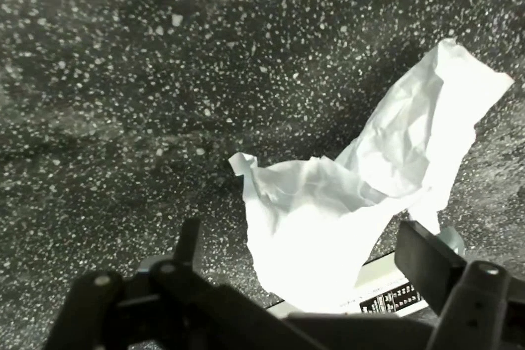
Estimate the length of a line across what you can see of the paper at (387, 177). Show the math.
Actual size: about 14.1 cm
Edges: (251, 252), (474, 130)
Size in the image = sqrt((474 - 251)^2 + (252 - 130)^2) = 254 px
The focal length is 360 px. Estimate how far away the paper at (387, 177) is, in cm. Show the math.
Distance from the camera = focal length * actual size / size in the image = 360 * 14.1 / 254 = 20.0 cm
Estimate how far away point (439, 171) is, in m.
0.185
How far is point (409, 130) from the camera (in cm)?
17.6
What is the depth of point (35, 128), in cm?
19.0
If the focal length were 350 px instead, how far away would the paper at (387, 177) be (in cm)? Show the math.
Distance from the camera = focal length * actual size / size in the image = 350 * 14.1 / 254 = 19.4 cm
